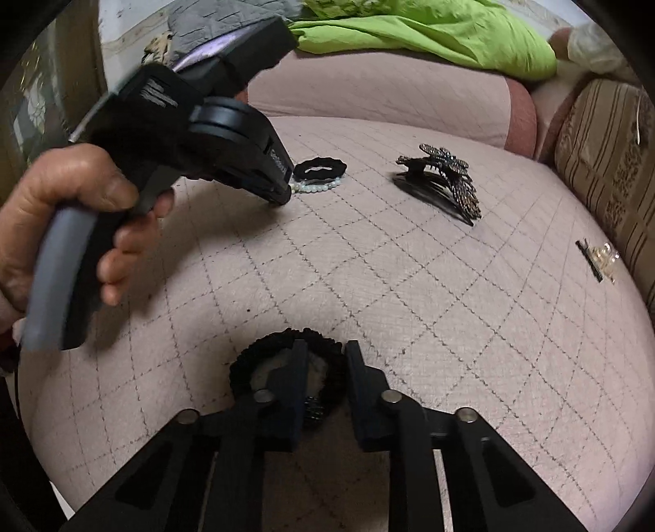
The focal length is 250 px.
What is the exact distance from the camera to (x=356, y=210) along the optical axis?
0.213 meters

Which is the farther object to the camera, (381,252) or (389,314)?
(381,252)

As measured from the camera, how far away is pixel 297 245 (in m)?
0.183

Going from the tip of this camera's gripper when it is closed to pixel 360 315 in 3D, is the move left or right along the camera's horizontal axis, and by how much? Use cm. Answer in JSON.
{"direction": "right", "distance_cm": 2.0}

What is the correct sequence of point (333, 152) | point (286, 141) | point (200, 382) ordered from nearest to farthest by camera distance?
point (200, 382)
point (333, 152)
point (286, 141)

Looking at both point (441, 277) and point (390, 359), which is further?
point (441, 277)

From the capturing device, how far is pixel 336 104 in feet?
1.497

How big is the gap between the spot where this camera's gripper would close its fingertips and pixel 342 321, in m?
0.020

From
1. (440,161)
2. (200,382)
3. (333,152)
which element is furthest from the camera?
(333,152)

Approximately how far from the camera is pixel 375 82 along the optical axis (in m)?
0.404

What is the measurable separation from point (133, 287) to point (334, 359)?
161mm

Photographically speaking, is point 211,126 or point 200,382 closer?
point 211,126

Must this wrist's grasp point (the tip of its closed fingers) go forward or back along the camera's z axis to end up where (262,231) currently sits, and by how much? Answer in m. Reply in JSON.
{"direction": "forward", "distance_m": 0.066}

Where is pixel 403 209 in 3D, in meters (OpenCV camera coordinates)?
(0.073, -0.067, 0.215)

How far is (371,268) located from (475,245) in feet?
0.324

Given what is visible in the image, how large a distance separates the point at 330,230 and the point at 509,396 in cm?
17.1

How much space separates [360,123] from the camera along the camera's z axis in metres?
0.399

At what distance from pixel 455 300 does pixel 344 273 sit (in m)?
0.076

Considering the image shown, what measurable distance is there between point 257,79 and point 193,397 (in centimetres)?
65.0

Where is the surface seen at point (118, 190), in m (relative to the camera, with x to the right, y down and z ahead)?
(-0.087, -0.039, 0.075)

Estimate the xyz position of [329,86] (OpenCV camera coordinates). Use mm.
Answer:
(14, -432, 431)

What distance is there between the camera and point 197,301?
0.149 meters

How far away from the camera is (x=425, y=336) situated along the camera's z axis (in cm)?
13.1

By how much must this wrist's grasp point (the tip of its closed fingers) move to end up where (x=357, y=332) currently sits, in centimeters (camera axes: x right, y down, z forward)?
(1.7, -0.9, 0.6)

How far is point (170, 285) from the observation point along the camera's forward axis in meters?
0.157

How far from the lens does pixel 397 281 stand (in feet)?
0.520

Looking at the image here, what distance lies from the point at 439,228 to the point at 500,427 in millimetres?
162
